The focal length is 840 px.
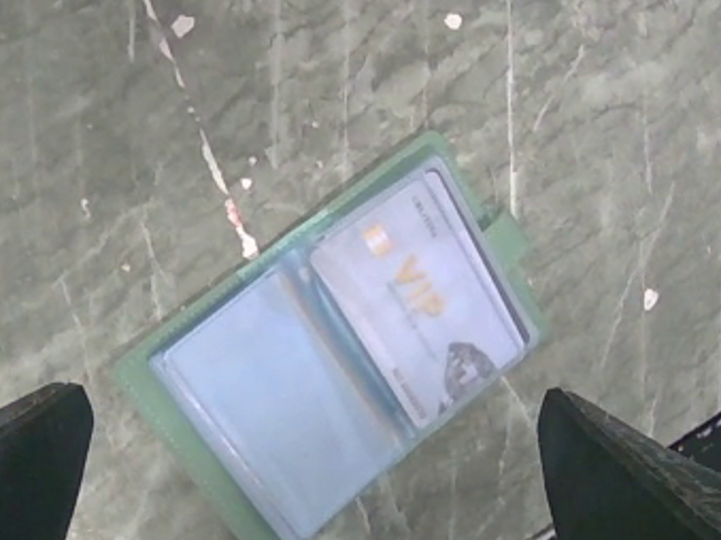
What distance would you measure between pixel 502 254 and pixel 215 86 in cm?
13.2

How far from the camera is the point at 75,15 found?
286 mm

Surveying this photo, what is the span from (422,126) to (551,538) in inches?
9.70

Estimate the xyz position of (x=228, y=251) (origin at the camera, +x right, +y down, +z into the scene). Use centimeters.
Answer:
(-4.9, -0.7, 31.0)

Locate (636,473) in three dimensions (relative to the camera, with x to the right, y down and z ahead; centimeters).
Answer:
(3.4, 2.5, 10.1)

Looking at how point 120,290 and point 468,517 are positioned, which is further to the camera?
point 468,517

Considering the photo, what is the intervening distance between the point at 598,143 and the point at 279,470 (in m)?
0.20

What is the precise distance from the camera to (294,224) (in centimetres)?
32.1

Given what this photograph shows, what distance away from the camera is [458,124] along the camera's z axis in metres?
0.35

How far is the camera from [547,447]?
0.12 metres

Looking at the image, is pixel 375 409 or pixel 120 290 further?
pixel 375 409

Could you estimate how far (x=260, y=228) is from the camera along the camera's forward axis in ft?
1.03

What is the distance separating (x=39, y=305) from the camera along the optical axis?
0.28 metres

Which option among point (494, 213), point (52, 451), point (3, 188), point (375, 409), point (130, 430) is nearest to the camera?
point (52, 451)

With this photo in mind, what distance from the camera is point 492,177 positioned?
0.36 meters

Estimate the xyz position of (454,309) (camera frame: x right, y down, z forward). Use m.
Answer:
(0.037, 0.016, 0.334)

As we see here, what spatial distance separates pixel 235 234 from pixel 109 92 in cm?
6.7

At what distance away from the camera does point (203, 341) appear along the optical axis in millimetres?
297

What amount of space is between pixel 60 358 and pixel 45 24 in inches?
4.48

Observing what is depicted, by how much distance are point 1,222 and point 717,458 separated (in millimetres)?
347

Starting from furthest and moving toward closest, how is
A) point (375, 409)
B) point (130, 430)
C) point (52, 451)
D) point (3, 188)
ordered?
1. point (375, 409)
2. point (130, 430)
3. point (3, 188)
4. point (52, 451)

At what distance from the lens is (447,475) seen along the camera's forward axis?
35.3cm

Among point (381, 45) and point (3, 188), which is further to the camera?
point (381, 45)
